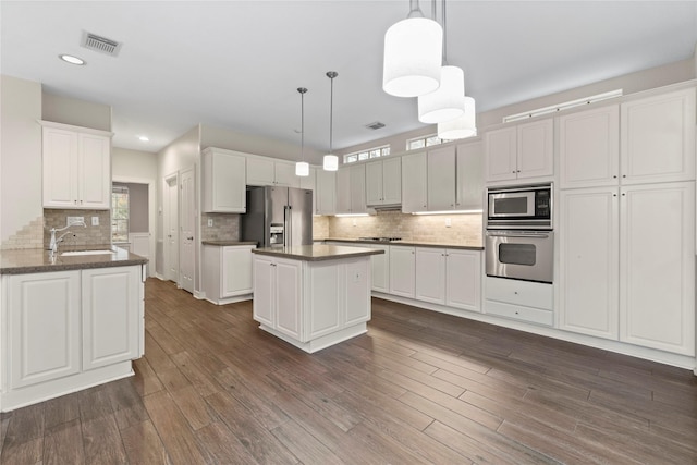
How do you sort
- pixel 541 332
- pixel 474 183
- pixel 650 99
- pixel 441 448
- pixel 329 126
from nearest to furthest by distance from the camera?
pixel 441 448 < pixel 650 99 < pixel 541 332 < pixel 474 183 < pixel 329 126

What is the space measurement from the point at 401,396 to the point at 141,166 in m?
6.94

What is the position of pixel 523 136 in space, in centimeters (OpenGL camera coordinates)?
(197, 108, -351)

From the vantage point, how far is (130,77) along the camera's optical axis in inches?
135

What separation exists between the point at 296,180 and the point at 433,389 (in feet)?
14.8

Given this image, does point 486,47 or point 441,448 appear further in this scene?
point 486,47

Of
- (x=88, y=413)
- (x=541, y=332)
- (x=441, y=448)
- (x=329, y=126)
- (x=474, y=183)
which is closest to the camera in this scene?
(x=441, y=448)

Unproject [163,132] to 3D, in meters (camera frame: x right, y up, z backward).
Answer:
(-3.17, 1.72, -5.35)

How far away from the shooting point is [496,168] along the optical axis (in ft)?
12.3

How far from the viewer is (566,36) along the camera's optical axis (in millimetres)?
2670

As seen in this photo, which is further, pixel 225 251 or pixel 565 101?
pixel 225 251

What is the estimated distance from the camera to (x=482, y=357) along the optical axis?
9.37ft

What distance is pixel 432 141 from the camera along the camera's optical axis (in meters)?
5.25

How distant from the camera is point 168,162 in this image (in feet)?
20.3

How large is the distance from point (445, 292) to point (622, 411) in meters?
2.25

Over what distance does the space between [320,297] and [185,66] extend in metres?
2.74

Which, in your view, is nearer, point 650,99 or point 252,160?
point 650,99

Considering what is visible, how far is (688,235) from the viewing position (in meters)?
2.61

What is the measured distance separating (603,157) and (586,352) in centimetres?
188

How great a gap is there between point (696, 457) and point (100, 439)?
319cm

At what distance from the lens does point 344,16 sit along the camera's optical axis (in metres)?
2.43

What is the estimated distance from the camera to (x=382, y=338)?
3.35 m

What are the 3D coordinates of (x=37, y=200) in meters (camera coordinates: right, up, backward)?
(-3.46, 0.35, -3.47)
